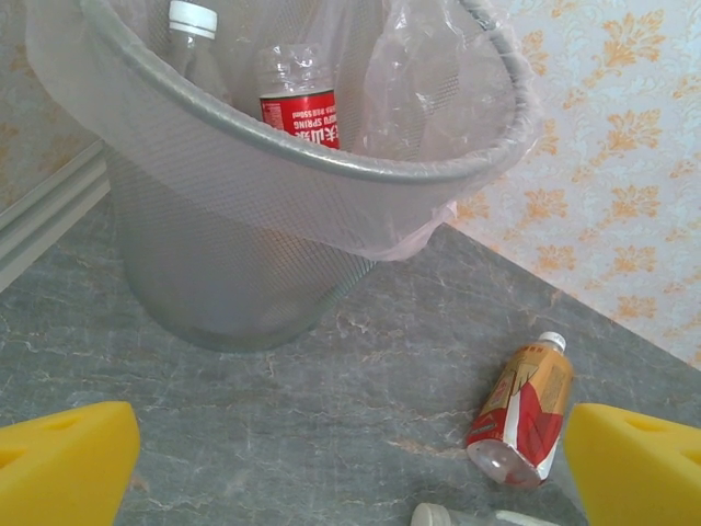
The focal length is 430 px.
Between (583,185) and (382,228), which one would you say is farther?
(583,185)

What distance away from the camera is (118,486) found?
0.088 m

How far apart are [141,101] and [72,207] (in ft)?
1.007

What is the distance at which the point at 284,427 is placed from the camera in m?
0.377

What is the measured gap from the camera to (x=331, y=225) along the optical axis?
0.208m

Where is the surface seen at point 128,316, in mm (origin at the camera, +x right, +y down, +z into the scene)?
(-190, 46, 376)

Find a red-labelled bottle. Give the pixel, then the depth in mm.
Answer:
[298,104], 351 mm

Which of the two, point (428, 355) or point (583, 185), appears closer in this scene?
point (428, 355)

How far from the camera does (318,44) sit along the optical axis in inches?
14.08

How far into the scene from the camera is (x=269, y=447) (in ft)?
1.197

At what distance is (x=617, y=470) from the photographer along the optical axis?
0.077m

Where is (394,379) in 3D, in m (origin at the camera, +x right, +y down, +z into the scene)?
(0.051, 0.119, 0.444)

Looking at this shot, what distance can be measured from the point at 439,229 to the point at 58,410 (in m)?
0.465

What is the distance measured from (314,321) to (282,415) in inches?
3.62

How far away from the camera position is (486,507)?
410mm

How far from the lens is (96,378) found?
34.2cm

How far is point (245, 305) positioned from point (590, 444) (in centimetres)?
25.7

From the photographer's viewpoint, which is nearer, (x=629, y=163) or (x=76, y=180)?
(x=76, y=180)
